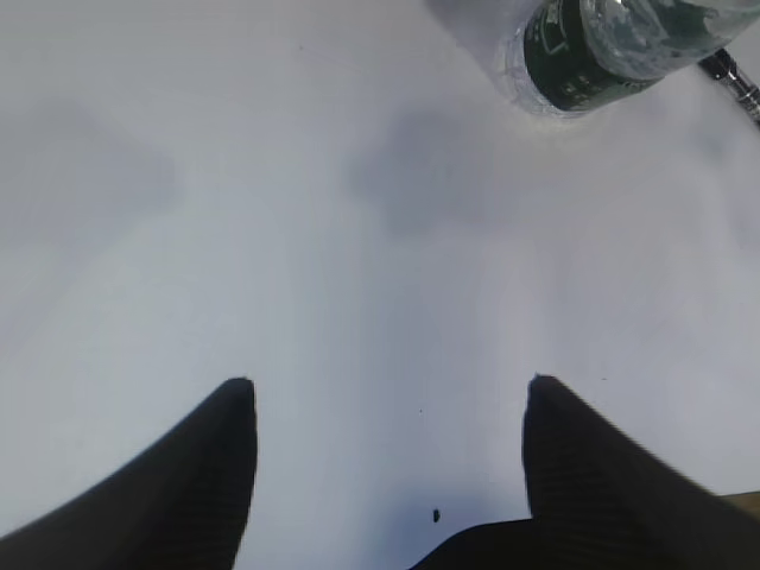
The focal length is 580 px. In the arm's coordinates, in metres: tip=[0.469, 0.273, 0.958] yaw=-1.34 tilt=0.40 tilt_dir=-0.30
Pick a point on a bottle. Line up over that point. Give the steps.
Bottle: pixel (584, 54)
Spot straight below the gripper: (315, 322)
Gap right in the image ~ 0.103 m
Gap up in the image ~ 0.114 m
Image right, in the arm's axes = (cos(yaw), sin(yaw)) = (cos(-1.34), sin(-1.34)) = (0.229, -0.973)
Image up, in the arm's axes = (-sin(yaw), cos(yaw)) = (0.973, 0.229)
Move = gap right * image right + gap up * image up = 0.103 * (0.229, -0.973) + 0.114 * (0.973, 0.229) = (0.135, -0.074) m
Goal = tip + move = (0.469, 0.273) + (0.135, -0.074) = (0.604, 0.199) m
Distance to move = sqrt(0.135**2 + (-0.074)**2) = 0.154 m
Lined up before moving (within 0.02 m)? 0.154 >= 0.02, so no
